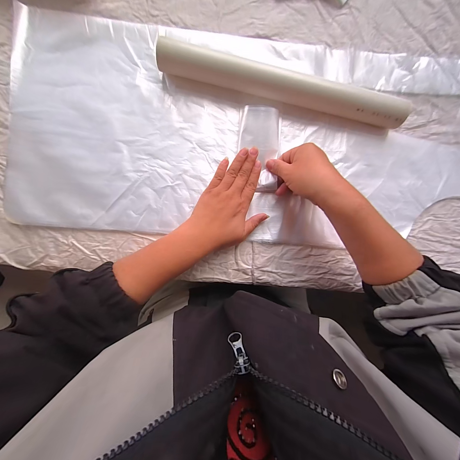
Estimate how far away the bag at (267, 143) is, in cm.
31.0
